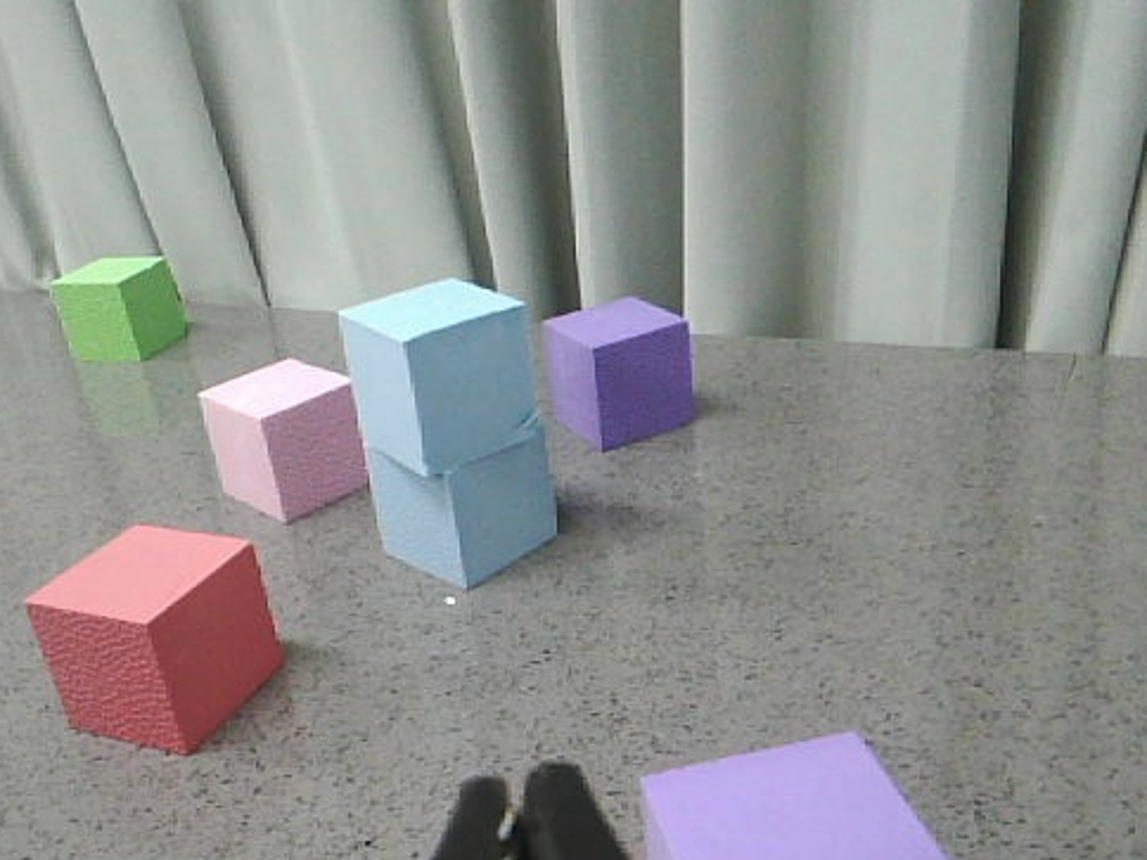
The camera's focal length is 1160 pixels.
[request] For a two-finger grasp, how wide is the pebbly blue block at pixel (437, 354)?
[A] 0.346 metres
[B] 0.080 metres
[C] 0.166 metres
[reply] B
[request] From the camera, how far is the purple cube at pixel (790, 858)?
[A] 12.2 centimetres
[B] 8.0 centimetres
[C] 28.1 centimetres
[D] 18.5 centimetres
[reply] C
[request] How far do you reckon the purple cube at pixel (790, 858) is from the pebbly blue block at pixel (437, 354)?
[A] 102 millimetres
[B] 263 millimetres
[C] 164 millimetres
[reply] B
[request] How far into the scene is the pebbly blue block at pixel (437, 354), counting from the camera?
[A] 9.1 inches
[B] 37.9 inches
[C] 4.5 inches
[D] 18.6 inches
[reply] D
